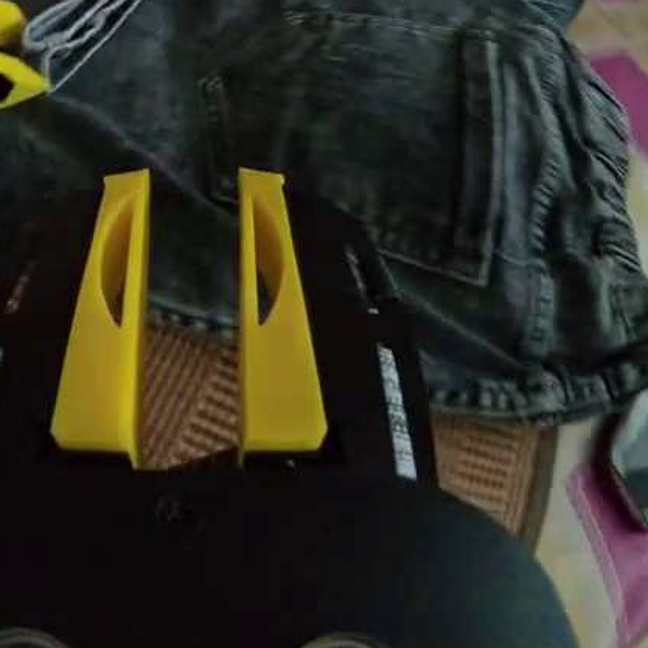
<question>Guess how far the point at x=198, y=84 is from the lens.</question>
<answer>Approx. 276 millimeters</answer>
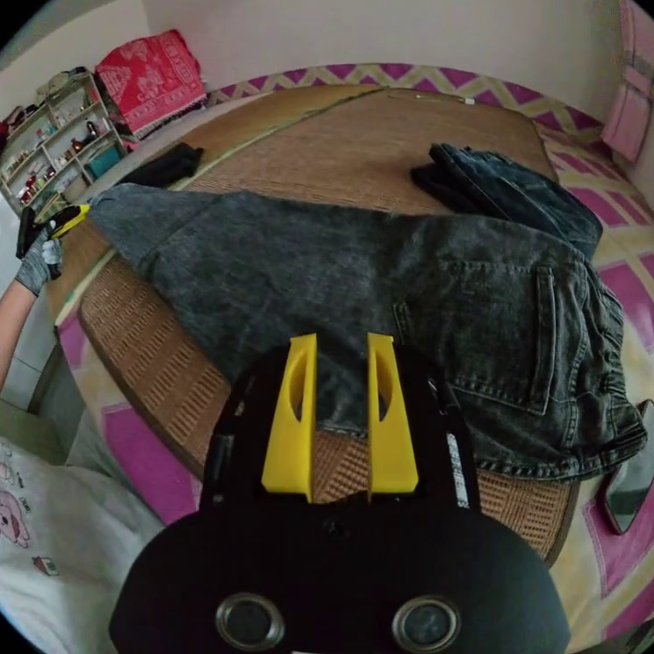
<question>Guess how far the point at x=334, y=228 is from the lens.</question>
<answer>Approx. 449 millimeters</answer>
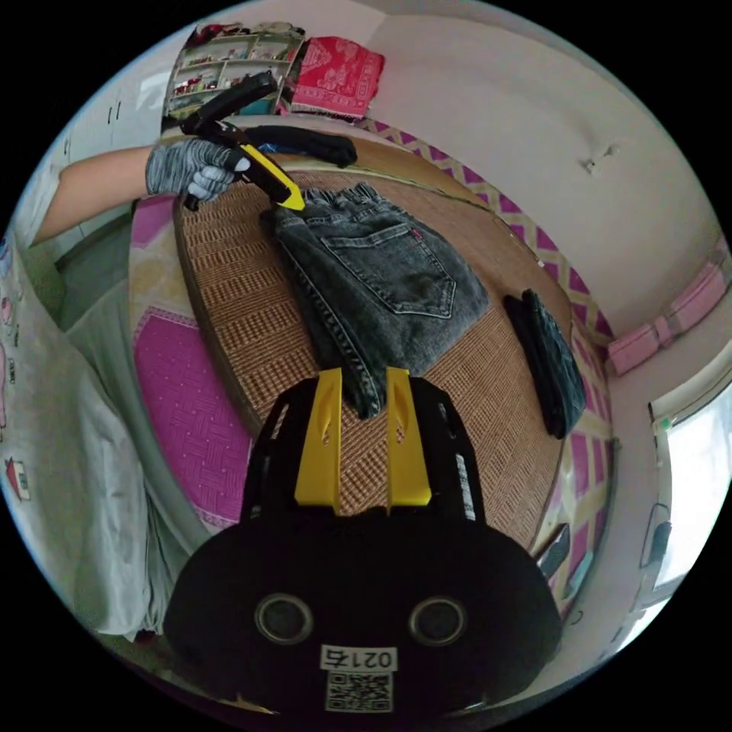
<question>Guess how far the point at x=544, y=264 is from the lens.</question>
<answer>Approx. 1447 millimeters</answer>
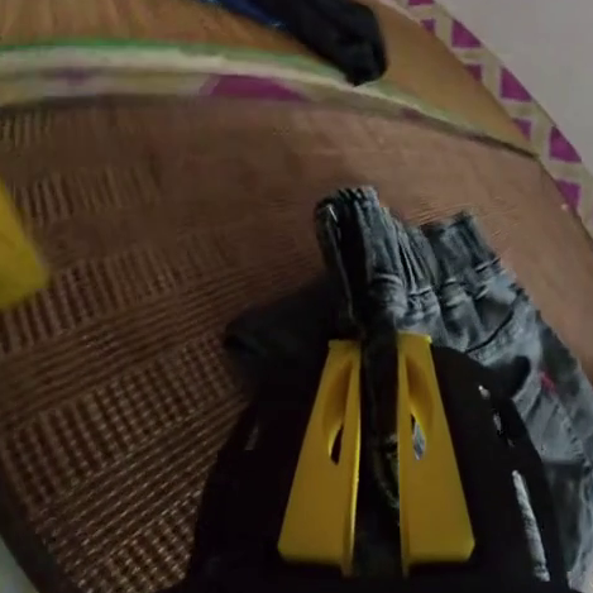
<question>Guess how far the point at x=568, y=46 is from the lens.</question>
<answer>Approx. 1404 millimeters</answer>
